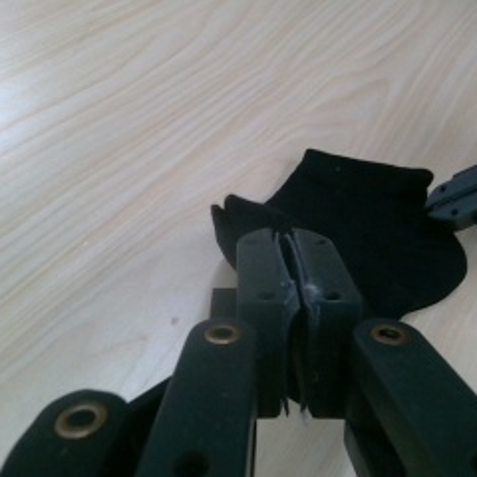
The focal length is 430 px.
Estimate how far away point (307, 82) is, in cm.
28.6
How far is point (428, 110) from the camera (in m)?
0.291
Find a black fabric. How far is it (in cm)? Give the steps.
Pixel: (352, 199)
Opposite edges: (213, 209), (463, 254)
Apparent size = √((463 - 213)² + (254 - 209)²) = 254 px
Real size ≈ 13.2 cm
Distance from the camera = focal length · real size / apparent size = 430 · 13.2 / 254 = 22.3 cm
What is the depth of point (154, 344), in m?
0.179
